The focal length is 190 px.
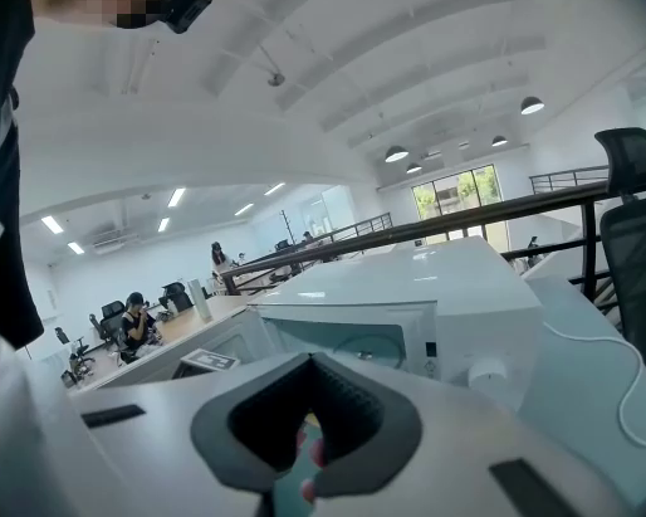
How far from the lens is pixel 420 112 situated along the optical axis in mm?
4210

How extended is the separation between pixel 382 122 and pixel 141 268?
24.940 ft

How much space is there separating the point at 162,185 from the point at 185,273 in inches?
143.81

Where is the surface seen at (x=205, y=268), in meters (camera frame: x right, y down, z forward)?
(-3.380, 0.280, 4.914)

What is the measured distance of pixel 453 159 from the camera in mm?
5133

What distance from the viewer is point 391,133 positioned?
498.0 cm

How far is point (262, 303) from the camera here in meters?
0.348

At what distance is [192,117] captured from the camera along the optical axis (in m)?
2.008

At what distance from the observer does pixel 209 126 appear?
7.253 feet

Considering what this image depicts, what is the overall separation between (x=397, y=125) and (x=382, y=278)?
610.9 centimetres

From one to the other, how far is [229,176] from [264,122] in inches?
63.52

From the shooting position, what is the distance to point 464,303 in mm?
153

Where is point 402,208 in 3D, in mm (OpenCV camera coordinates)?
(2603, -1640, 5882)

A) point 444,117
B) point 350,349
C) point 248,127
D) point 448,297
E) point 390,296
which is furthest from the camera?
point 444,117

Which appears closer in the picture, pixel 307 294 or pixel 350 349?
pixel 307 294

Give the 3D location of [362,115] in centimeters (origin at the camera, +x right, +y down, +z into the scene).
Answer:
(101.9, -358.2, 409.4)

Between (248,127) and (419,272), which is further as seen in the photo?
(248,127)

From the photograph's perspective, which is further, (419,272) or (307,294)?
(307,294)

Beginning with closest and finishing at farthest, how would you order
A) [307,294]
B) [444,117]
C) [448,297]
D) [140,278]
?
[448,297] → [307,294] → [140,278] → [444,117]

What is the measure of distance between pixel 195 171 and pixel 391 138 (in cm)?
559.1

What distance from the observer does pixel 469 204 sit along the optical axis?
16.881 feet

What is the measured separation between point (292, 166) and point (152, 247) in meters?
4.246

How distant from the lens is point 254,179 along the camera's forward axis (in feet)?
9.415
